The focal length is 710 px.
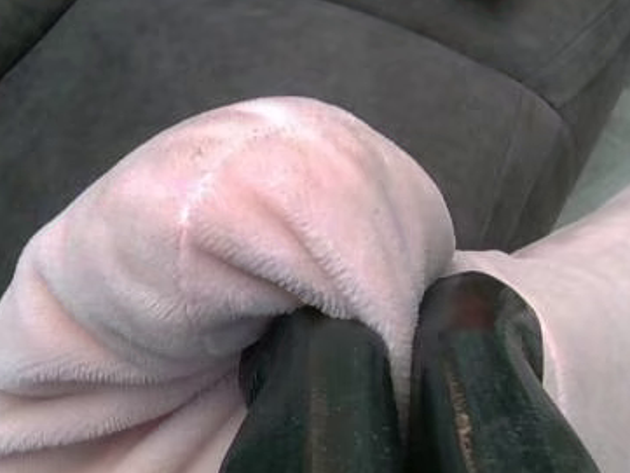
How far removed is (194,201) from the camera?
0.084 meters

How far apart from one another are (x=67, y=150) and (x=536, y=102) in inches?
16.01

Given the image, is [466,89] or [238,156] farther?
[466,89]

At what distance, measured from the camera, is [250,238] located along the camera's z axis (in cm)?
8.1

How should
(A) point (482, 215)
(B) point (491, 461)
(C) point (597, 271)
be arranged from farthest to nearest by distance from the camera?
(A) point (482, 215), (C) point (597, 271), (B) point (491, 461)

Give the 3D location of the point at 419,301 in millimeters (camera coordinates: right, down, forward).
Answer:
(13, 8, 86)

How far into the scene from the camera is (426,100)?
583mm

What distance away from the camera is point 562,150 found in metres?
0.643

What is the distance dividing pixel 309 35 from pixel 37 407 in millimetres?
560

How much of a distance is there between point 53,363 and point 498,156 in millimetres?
521

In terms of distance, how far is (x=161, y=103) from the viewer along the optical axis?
1.982 ft

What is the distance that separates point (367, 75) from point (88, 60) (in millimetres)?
275

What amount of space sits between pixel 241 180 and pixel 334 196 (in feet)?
0.037

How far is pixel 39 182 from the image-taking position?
0.592m

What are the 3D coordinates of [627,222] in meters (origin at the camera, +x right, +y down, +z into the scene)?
(0.099, -0.005, 0.221)

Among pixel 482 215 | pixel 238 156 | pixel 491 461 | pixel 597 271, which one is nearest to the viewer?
pixel 491 461

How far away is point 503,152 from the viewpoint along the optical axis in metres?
0.582

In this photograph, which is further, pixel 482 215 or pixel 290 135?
pixel 482 215

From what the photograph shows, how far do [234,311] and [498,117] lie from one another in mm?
544

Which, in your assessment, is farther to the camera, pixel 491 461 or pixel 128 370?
pixel 128 370

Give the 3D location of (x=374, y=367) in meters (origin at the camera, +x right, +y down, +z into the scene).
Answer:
(0.006, 0.014, 0.073)

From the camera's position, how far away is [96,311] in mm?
94

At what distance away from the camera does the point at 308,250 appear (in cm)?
8.1
